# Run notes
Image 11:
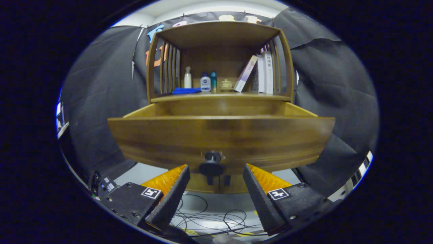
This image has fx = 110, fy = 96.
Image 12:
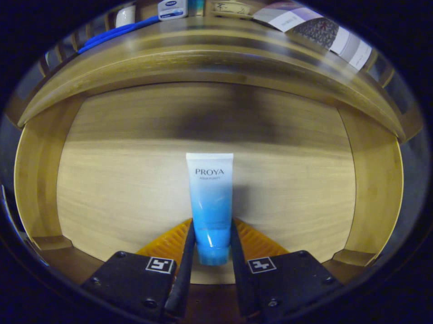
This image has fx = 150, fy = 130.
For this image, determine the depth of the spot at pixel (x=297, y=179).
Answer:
140 millimeters
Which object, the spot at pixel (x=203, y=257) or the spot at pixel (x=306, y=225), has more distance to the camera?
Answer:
the spot at pixel (x=306, y=225)
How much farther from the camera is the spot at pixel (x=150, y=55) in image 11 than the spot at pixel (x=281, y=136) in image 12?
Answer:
130 millimeters
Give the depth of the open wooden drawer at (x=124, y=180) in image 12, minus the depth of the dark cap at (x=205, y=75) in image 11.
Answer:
-461 millimeters
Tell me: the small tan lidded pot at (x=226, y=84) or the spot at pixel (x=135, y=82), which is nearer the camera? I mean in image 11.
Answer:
the small tan lidded pot at (x=226, y=84)
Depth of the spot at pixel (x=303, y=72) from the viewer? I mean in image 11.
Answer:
647 millimeters
